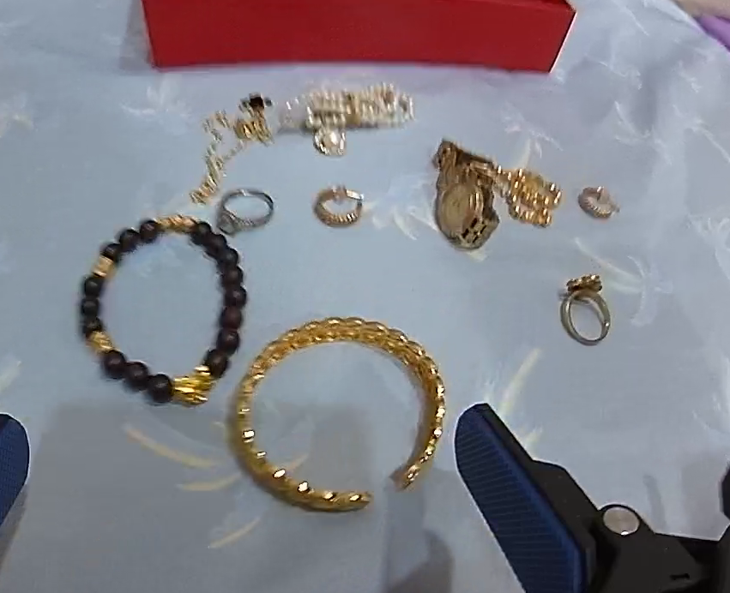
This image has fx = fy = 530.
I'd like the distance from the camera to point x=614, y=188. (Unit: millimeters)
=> 238
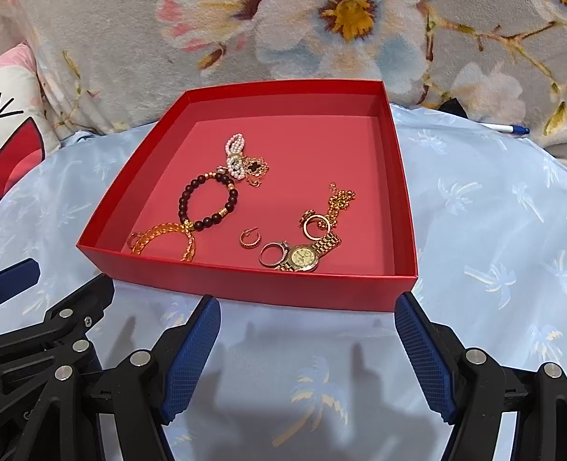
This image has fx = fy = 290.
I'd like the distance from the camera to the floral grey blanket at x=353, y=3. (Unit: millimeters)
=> 256
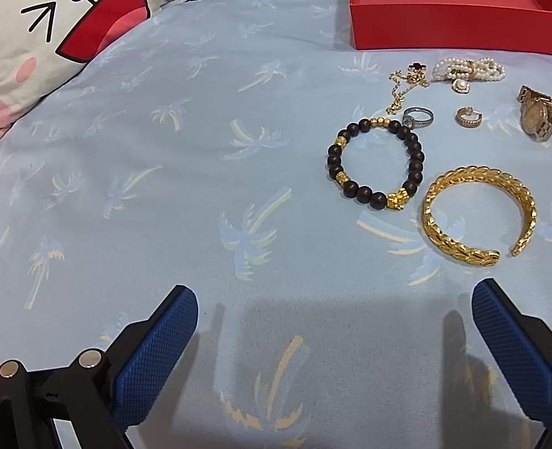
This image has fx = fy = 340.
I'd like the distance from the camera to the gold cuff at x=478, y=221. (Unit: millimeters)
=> 142
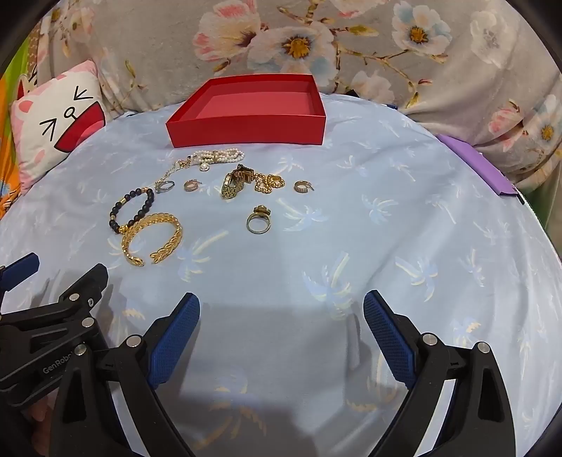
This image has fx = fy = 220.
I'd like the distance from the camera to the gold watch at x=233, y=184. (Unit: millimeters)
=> 212
